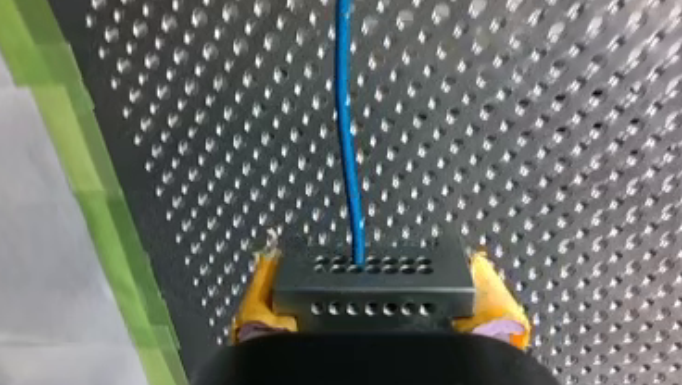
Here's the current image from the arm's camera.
Question: Find the distance between the black connector at pixel (373, 271) and the camera.
Answer: About 11.9 centimetres

Question: Which is nearer in depth, point (681, 41) or point (595, 237)?
Answer: Point (681, 41)

Question: Distance, point (595, 237) to point (13, 34)?
Answer: About 39.4 centimetres

Question: From where the camera is, is point (86, 156) the more distant one compared to point (284, 372)? Yes or no?
Answer: Yes

